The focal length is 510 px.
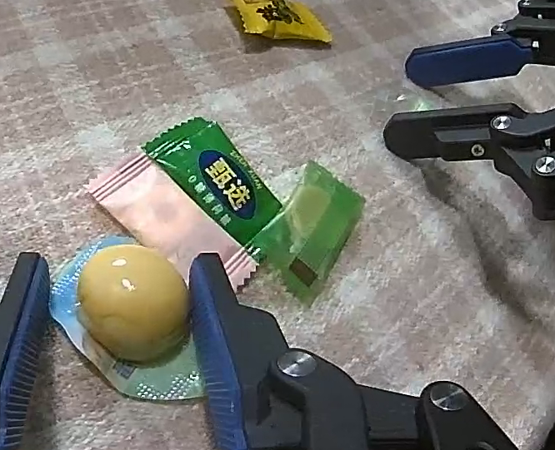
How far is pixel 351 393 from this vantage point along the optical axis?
0.264 feet

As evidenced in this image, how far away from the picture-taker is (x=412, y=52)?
222 millimetres

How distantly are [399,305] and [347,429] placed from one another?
0.308ft

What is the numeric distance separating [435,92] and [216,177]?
13.4cm

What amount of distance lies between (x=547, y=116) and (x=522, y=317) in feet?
0.26

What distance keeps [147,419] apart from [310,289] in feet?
0.19

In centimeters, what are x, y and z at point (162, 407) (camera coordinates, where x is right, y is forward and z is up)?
(-2.5, 11.7, -4.5)

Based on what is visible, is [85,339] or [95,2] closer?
[85,339]

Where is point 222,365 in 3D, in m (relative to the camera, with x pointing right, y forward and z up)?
(-0.009, 0.092, -0.026)

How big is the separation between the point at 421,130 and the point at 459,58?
5.3 centimetres

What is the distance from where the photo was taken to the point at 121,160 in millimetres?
145

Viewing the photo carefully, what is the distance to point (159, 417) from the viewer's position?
116 millimetres

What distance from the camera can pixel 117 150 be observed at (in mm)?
147

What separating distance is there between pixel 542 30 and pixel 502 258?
95 millimetres

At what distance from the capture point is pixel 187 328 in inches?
4.86

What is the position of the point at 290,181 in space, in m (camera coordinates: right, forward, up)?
(0.004, 0.168, 0.014)

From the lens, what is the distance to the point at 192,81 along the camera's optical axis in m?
0.17

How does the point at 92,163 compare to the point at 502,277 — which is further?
the point at 502,277

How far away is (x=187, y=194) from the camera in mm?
141

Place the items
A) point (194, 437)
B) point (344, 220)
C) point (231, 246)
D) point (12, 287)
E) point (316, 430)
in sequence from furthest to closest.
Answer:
point (344, 220), point (231, 246), point (194, 437), point (12, 287), point (316, 430)

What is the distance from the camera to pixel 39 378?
0.351 feet

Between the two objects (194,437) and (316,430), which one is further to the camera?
(194,437)

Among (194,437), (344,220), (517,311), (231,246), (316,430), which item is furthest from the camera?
(517,311)
